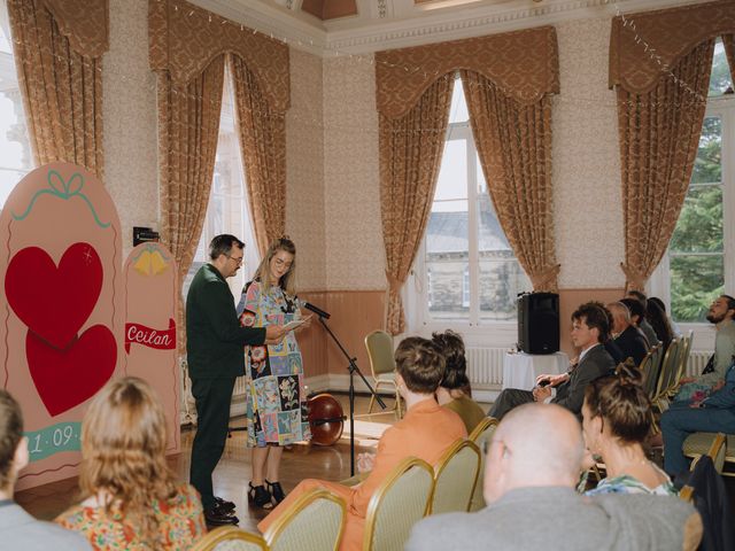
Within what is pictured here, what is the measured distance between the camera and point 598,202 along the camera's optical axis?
7.84 meters

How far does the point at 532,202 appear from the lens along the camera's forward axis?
7949 millimetres

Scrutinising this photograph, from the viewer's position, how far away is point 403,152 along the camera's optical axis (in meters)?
8.62

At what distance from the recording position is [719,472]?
7.77ft

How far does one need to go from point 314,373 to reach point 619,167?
13.9ft

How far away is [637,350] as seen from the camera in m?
5.25

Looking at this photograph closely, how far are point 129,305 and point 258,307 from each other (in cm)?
163

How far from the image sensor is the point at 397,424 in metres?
2.62

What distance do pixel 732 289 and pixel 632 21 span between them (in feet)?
9.66

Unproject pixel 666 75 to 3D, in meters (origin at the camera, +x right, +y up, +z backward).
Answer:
(3.04, 2.03, -7.41)

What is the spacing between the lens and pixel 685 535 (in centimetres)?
159

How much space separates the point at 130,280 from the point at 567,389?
10.7 feet

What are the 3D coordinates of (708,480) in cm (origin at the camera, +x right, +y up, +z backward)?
(99, -59, -212)

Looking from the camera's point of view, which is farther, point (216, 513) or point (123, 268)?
point (123, 268)

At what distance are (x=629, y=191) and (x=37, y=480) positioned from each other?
603cm

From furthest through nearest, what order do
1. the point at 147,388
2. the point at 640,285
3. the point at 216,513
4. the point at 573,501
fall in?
1. the point at 640,285
2. the point at 216,513
3. the point at 147,388
4. the point at 573,501

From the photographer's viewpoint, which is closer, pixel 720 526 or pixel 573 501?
pixel 573 501

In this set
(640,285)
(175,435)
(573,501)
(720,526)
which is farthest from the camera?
(640,285)

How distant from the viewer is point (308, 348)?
29.1 feet

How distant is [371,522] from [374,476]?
469 millimetres

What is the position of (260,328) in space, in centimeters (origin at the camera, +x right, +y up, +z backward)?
(-60, -30, -410)

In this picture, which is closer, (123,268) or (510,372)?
(123,268)

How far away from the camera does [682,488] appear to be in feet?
6.64
